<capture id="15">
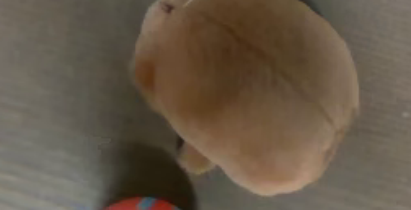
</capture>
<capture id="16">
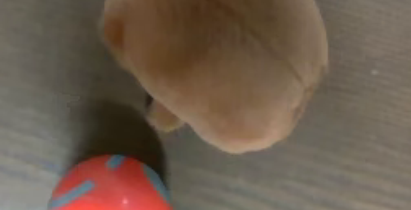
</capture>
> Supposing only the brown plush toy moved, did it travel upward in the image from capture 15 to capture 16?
yes
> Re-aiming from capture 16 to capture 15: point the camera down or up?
up
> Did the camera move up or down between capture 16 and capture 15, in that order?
up
